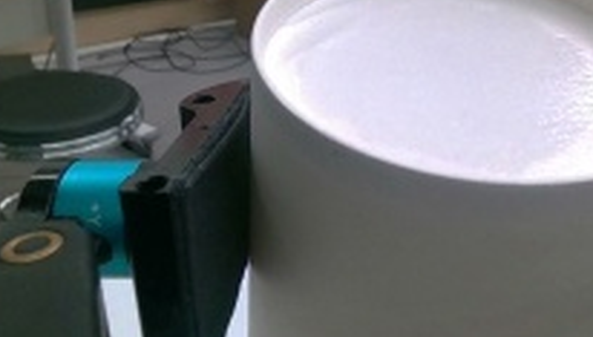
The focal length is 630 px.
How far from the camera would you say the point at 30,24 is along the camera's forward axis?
6.219 ft

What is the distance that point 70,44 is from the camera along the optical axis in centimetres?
191.1

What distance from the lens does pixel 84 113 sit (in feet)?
3.952

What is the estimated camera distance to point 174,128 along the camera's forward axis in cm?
209.1

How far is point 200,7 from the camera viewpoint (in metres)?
2.953

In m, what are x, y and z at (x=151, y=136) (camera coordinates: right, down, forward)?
(-0.422, -0.098, 1.927)

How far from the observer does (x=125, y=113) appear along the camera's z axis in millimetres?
1238

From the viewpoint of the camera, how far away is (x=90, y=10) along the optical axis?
2.639 meters

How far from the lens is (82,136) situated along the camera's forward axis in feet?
3.823

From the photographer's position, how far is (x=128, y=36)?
9.150 ft
